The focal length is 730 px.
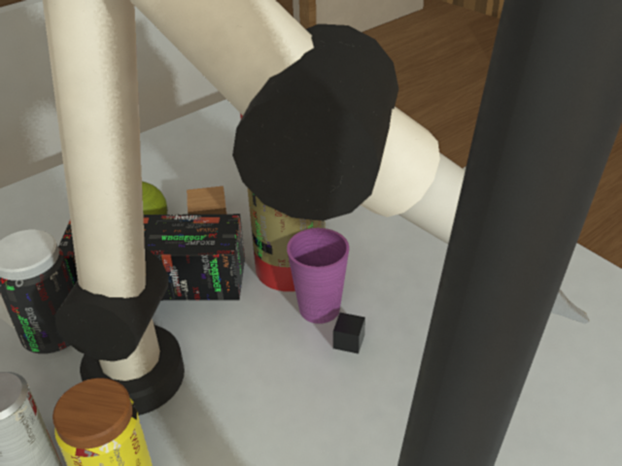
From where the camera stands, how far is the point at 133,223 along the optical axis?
0.62 metres

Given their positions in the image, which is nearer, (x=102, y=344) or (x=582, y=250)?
(x=102, y=344)

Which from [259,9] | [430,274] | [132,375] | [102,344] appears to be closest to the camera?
[259,9]

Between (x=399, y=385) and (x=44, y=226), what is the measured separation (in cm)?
53.1

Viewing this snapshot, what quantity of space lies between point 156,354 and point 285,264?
18.5cm

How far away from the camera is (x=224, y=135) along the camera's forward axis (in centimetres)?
115.0

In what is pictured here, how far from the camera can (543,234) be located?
0.23 m

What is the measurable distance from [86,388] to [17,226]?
47.1cm

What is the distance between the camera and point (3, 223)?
0.99 m

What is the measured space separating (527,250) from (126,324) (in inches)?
19.25

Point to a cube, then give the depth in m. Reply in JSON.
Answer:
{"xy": [349, 332], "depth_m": 0.783}

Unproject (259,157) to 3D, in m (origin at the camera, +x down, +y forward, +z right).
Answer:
(-0.040, 0.388, -0.027)

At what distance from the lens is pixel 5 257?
2.428ft

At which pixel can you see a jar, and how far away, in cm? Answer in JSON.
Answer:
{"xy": [99, 426], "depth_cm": 55.9}

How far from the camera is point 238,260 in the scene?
857 mm

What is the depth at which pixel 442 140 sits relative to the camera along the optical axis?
2461 millimetres

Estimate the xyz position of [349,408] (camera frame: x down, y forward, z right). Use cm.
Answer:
(17.9, 74.2, 3.9)

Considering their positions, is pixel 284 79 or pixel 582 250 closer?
pixel 284 79

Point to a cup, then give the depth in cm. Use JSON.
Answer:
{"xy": [318, 282], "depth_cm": 78.0}

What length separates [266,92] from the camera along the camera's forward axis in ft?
1.23
